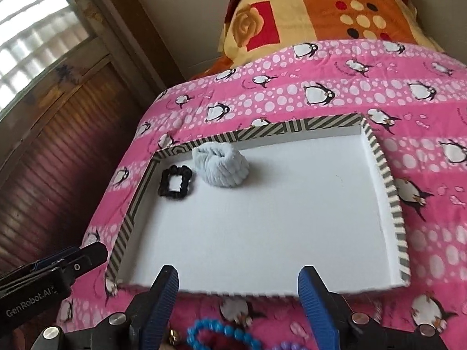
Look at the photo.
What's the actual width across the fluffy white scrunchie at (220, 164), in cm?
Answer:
7.6 centimeters.
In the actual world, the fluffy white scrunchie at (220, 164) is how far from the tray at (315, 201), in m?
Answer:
0.121 meters.
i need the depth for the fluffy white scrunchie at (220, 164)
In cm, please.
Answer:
28.8 centimeters.
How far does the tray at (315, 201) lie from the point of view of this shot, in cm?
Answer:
26.3 centimeters.
